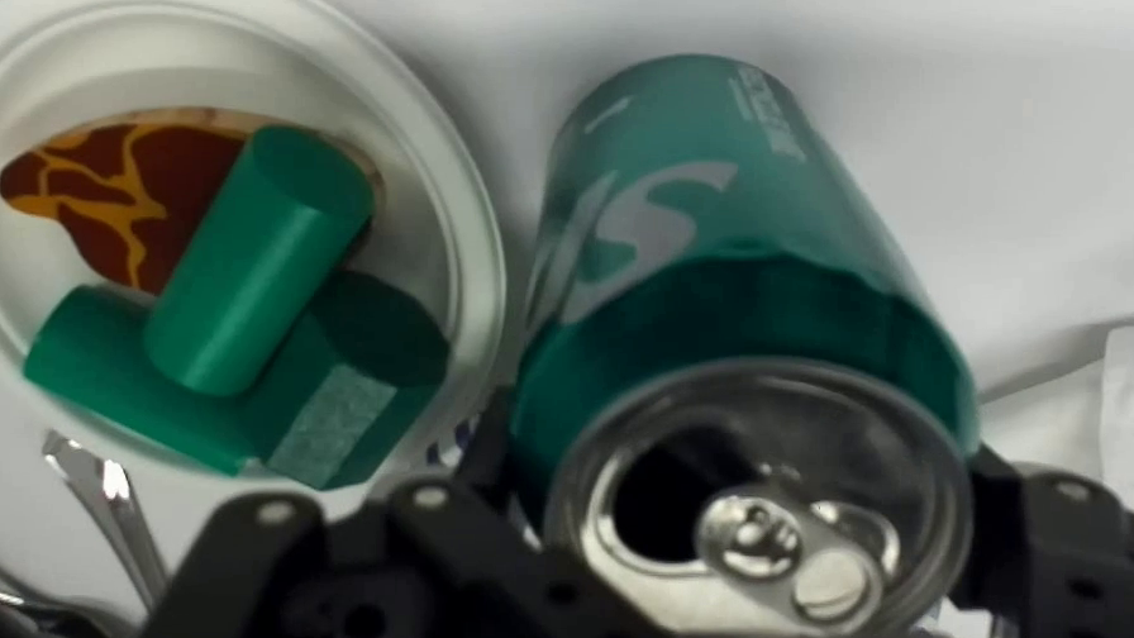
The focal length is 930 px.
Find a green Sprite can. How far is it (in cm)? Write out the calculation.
Location: (744, 408)
Edge pixels: (529, 331), (965, 365)
Size in the image = √((965 - 529)² + (365 - 331)²) = 437 px
Real size ≈ 6.0 cm
Depth = focal length · real size / size in the image = 930 · 6.0 / 437 = 12.8 cm
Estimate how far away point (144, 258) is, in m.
0.23
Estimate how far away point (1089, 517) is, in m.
0.12
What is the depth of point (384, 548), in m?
0.12
